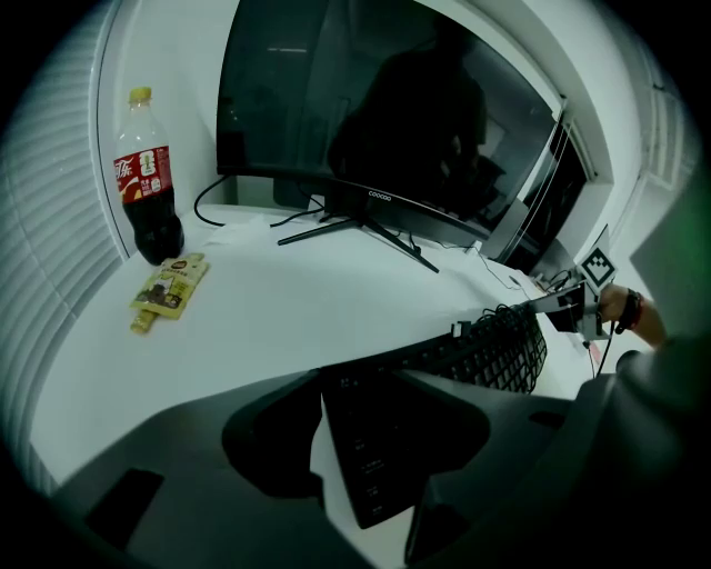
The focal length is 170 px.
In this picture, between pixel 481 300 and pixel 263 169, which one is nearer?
pixel 263 169

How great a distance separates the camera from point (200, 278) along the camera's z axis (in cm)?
18.4

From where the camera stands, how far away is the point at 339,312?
8.35 inches

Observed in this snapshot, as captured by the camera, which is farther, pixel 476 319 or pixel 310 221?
pixel 310 221

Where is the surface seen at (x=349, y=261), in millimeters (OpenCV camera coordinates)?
(-10, -42, 301)

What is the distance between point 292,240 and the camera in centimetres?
30.0

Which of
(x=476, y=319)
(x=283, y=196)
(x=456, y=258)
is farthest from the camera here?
(x=456, y=258)

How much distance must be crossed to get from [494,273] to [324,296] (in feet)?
1.947

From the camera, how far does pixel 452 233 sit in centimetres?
48.8

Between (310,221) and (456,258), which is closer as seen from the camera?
(310,221)

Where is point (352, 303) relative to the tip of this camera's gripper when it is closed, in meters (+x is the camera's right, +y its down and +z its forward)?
(-0.011, -0.027, 0.119)

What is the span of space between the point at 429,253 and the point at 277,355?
421 mm

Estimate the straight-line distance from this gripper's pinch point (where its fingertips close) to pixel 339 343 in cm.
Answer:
7.6

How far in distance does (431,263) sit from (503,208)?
8.96 inches

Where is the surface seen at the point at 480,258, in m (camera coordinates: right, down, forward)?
(0.484, -0.102, 0.556)

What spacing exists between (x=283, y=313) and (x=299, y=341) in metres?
0.041

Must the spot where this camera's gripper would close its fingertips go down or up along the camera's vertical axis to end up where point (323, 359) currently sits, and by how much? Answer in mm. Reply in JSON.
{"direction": "down", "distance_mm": 23}

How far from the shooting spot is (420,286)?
30.4 cm

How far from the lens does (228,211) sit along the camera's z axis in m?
0.341

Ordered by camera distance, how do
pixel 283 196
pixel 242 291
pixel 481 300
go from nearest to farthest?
pixel 242 291 → pixel 481 300 → pixel 283 196

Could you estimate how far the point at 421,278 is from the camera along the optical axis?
12.80 inches

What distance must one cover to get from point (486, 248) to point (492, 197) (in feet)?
1.034

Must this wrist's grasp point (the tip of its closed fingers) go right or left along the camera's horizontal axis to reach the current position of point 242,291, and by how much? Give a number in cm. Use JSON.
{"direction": "left", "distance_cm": 15.3}

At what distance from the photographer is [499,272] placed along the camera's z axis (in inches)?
20.23

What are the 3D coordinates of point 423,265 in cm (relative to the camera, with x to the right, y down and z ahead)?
(15.8, -4.6, 36.9)

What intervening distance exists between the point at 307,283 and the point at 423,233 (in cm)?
41.3

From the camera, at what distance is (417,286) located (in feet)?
0.989
